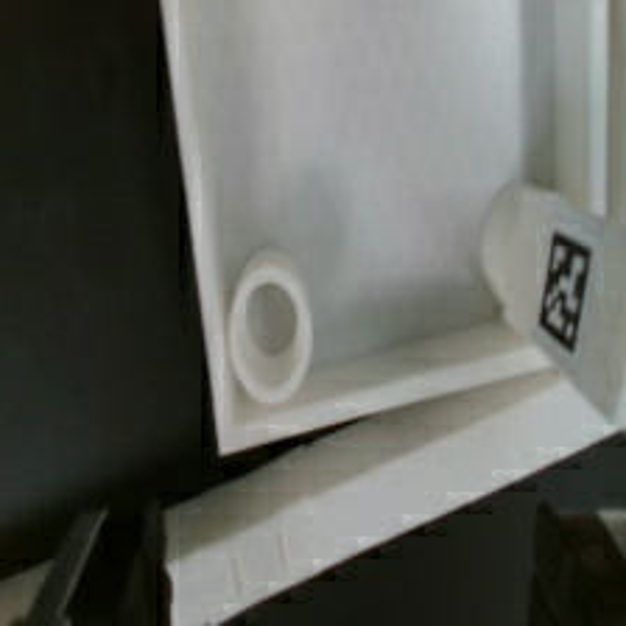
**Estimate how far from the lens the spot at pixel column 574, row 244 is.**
5.9 inches

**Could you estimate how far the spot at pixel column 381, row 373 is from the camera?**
7.7 inches

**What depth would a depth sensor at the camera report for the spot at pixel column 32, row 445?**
8.0 inches

